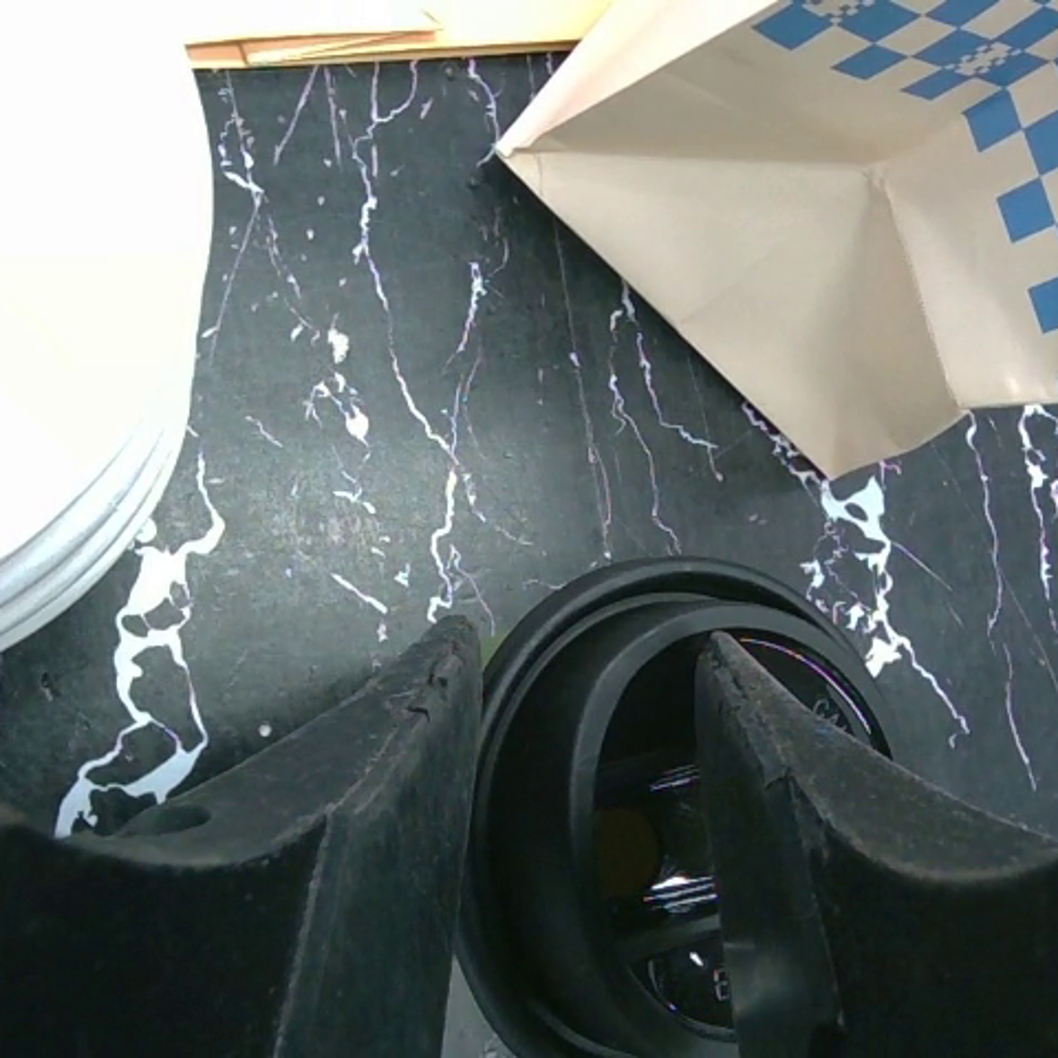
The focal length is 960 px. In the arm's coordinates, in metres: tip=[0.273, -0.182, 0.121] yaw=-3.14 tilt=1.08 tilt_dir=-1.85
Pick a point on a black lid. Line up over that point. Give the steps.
Black lid: pixel (633, 816)
Going straight down, the gripper lands at: (587, 651)
Offset right in the picture ≈ 0.008 m
Offset up in the picture ≈ -0.025 m
Picture right, in the arm's axes = (cos(yaw), sin(yaw)) = (cos(-3.14), sin(-3.14)) = (-1.000, -0.002)
Picture up, in the arm's axes = (-sin(yaw), cos(yaw)) = (0.002, -1.000)
Move = offset right · picture right + offset up · picture up = 0.008 · (-1.000, -0.002) + (-0.025) · (0.002, -1.000) = (-0.008, 0.025) m
New position = tip + move = (0.273, -0.182) + (-0.008, 0.025) = (0.265, -0.157) m
Length of the move = √((-0.008)² + 0.025²) = 0.026 m
Lined up before moving (within 0.02 m)? 0.026 ≥ 0.02, so no
